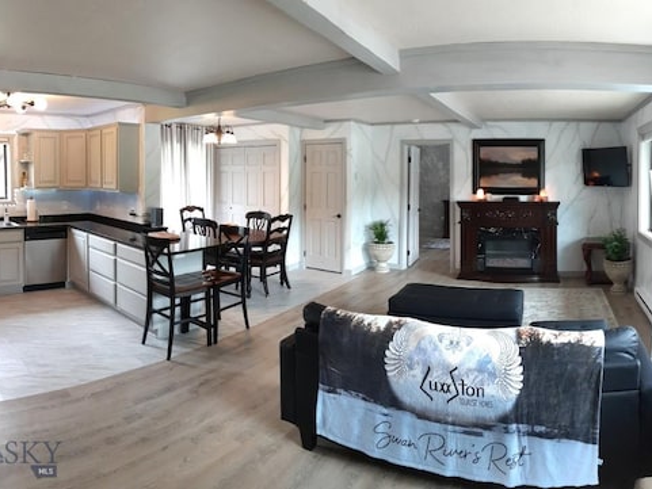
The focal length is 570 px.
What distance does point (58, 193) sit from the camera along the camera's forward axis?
775cm

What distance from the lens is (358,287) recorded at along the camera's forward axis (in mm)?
7544

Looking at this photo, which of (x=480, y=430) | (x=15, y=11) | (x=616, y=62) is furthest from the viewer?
(x=616, y=62)

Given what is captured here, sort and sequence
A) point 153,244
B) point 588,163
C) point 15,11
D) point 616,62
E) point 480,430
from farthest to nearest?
1. point 588,163
2. point 153,244
3. point 616,62
4. point 15,11
5. point 480,430

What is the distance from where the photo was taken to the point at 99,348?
487 centimetres

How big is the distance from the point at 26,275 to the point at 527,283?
21.3ft

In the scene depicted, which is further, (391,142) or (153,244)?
(391,142)

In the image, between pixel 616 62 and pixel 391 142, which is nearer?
pixel 616 62

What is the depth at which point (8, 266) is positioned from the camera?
6.91m

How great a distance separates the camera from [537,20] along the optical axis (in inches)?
128

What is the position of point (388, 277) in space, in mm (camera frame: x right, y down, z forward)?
(913, 476, 8368)

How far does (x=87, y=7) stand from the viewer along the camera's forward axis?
313 cm

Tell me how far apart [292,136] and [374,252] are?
2153mm

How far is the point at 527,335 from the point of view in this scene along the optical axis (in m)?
2.57

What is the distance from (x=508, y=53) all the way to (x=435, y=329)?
2.18m

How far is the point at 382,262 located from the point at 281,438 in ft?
18.6

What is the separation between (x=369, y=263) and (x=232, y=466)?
6192 millimetres

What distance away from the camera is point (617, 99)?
5.97 metres

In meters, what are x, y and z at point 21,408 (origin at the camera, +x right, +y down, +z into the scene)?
(-1.94, 1.05, 3.67)

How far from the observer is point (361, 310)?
20.7 feet

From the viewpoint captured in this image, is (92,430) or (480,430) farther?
(92,430)

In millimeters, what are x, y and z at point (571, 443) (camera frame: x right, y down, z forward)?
(1070, 869, 2489)

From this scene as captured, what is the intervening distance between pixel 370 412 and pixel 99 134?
567 cm
